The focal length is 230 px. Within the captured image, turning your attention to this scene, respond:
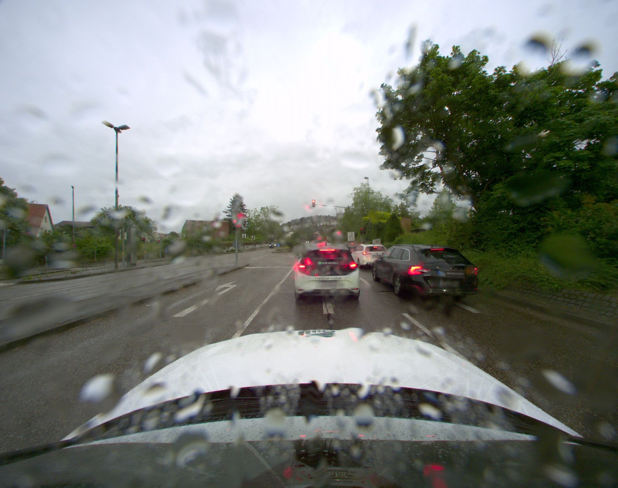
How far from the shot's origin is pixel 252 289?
7.70 meters

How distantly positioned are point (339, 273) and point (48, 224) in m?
64.0

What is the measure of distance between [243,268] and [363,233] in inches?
899

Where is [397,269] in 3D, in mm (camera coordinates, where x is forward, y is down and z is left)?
(5942, 673, -2168)

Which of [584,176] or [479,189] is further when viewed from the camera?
[479,189]

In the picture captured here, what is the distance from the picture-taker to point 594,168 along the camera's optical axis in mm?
6716

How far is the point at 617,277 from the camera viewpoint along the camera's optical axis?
5.61m

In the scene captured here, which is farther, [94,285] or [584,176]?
[94,285]

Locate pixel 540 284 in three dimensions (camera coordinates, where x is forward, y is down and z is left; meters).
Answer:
(6.05, 1.07, -5.94)

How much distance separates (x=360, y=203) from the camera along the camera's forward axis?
176 ft

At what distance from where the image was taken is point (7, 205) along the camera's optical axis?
26833 mm

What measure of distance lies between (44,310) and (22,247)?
124ft

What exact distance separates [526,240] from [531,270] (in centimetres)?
270

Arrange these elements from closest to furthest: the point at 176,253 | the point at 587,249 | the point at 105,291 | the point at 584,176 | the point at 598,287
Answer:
1. the point at 598,287
2. the point at 587,249
3. the point at 584,176
4. the point at 105,291
5. the point at 176,253

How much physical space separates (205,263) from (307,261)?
1593cm

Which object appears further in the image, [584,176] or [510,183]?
[510,183]

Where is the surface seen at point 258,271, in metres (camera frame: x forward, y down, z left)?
(12.84, 1.59, 3.04)

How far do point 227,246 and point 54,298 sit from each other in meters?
39.3

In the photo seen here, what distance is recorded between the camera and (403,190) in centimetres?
1590

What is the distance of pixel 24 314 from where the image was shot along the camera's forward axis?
5376 mm

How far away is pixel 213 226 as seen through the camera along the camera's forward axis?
7760 centimetres

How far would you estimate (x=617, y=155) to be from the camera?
26.6 feet

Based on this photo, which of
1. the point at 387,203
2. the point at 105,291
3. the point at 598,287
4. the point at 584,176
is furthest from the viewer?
the point at 387,203
